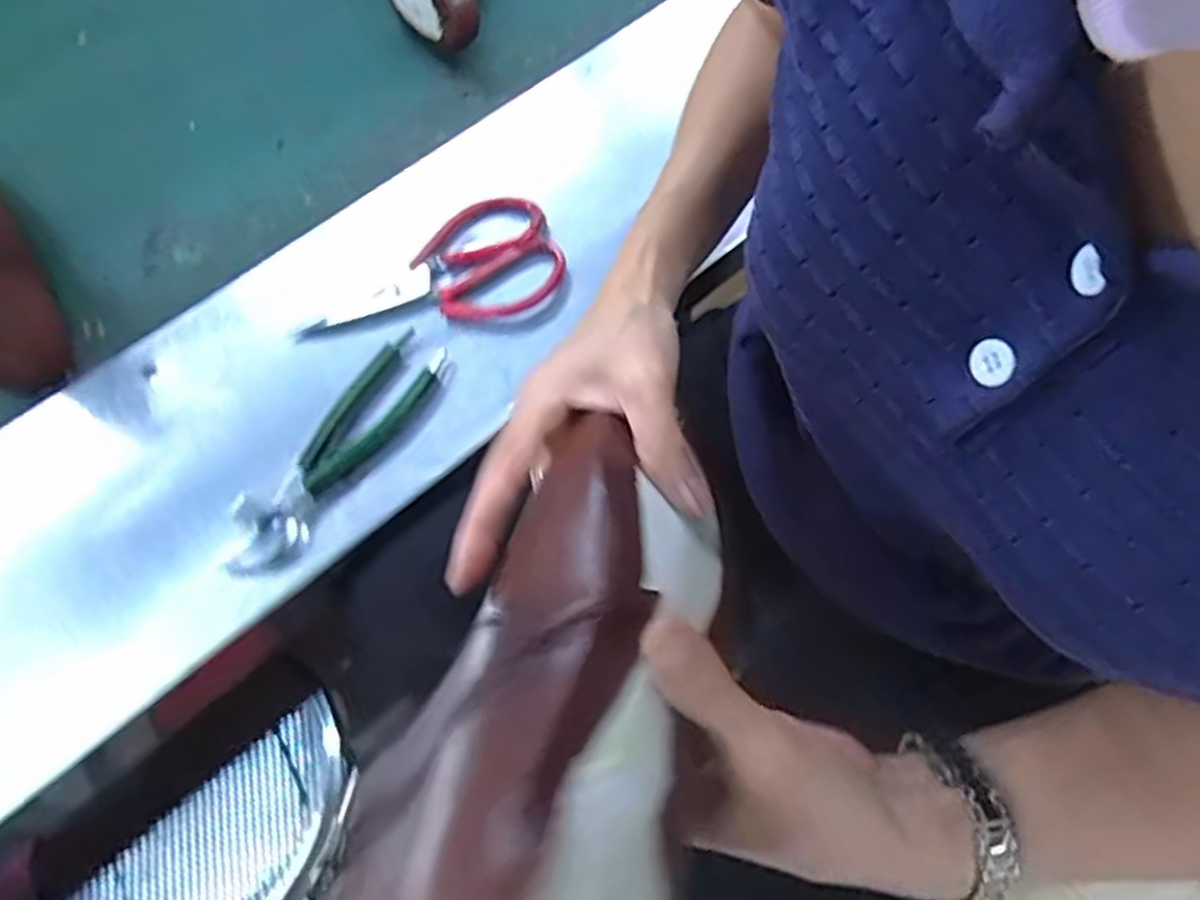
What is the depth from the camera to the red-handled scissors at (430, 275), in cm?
56.9
